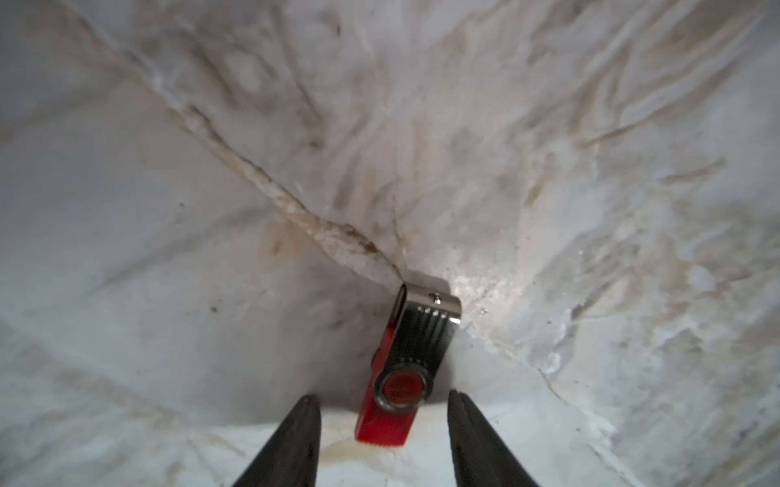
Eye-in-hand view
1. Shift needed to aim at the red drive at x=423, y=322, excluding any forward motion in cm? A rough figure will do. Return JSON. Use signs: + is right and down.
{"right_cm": 1, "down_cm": -4}
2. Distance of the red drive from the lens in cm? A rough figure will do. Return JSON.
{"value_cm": 8}
